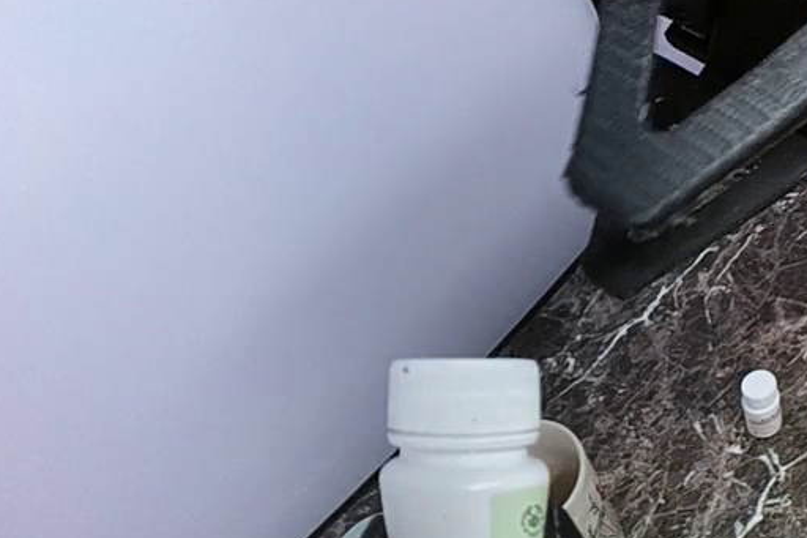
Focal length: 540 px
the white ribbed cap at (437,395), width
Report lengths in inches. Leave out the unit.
0.4

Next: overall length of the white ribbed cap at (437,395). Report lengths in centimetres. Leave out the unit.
2.4

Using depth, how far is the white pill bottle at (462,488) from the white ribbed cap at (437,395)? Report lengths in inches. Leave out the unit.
0.6

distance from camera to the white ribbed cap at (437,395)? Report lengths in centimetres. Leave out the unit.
7.9

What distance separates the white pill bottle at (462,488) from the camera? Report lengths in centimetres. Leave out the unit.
7.3

